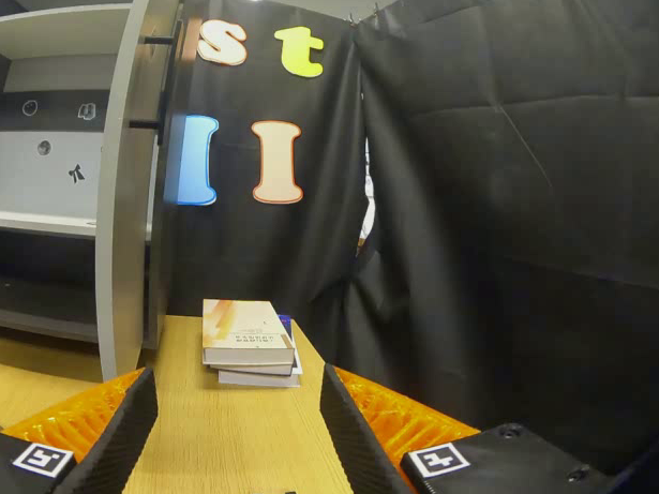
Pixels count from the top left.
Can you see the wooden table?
yes
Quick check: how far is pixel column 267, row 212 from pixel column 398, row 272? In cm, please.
45.8 cm
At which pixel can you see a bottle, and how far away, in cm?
not in the image
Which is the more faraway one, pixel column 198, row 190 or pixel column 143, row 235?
pixel column 198, row 190
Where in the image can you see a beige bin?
no beige bin visible
